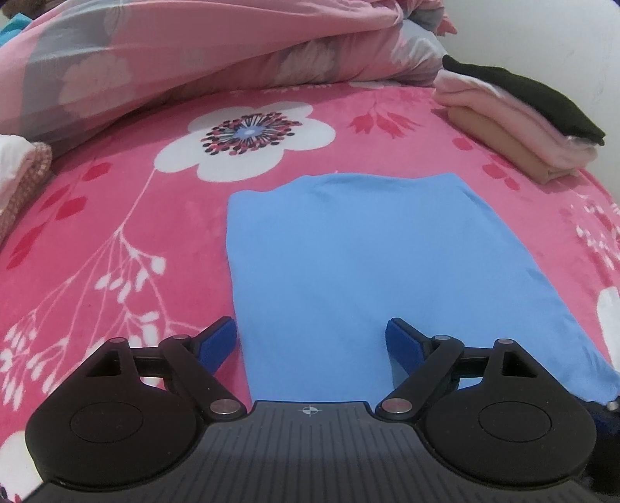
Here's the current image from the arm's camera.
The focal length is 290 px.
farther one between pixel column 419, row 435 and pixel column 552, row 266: Pixel column 552, row 266
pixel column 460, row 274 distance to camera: 183 millimetres
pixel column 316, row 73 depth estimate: 504 millimetres
